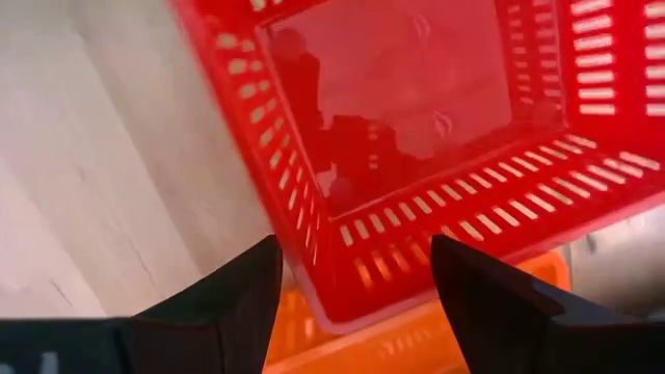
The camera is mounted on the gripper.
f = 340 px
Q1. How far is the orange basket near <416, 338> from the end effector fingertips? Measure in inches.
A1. 3.8 inches.

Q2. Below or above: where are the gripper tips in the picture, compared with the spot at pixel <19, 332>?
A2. Above.

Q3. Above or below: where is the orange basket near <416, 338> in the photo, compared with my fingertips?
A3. Below.

